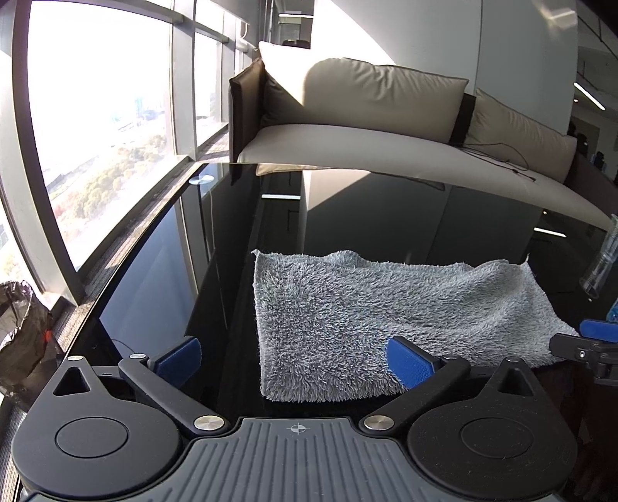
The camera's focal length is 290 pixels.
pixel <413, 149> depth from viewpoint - 85 cm
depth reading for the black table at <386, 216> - 34 cm
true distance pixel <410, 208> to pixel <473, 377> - 32 cm
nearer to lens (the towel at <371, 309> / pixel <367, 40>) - The towel at <371, 309>
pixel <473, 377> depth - 8 cm
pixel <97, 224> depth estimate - 105 cm
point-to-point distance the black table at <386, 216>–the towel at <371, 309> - 18 cm
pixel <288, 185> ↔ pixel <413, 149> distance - 68 cm
